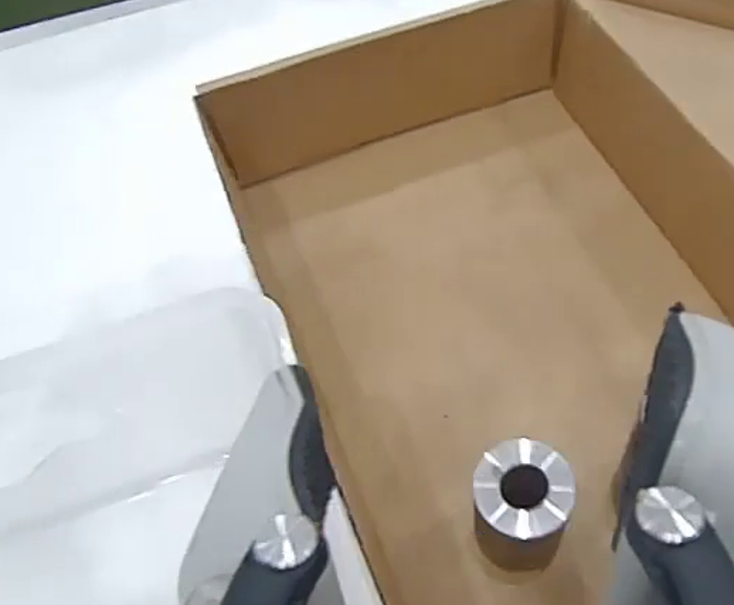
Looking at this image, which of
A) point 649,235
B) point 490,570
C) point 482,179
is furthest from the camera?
point 482,179

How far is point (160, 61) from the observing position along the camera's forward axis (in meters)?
0.499

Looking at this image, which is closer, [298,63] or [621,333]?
[621,333]

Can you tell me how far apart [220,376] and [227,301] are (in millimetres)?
42

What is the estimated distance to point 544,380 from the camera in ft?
1.025

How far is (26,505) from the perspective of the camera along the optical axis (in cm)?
30.7

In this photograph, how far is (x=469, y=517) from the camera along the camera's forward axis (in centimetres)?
28.3

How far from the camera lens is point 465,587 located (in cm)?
26.6

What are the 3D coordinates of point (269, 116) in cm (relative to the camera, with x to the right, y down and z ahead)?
(-5.1, -9.8, 38.6)

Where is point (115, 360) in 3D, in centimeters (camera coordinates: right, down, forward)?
(-8.7, 2.1, 25.5)

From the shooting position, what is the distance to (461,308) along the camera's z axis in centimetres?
34.4

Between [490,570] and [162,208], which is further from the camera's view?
[162,208]

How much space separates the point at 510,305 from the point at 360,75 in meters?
0.150

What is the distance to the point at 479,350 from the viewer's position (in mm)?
328

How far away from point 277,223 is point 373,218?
0.053 m

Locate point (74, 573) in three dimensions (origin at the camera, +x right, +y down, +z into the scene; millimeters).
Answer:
(-125, 115, 305)

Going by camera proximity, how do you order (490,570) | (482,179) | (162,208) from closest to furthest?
(490,570)
(482,179)
(162,208)

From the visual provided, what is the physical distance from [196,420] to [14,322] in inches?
5.91

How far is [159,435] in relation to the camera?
11.66 inches

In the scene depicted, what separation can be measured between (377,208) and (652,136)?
15.3 cm

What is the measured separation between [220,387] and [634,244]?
217mm

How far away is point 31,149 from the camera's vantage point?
1.534ft

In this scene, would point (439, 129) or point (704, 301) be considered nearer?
point (704, 301)
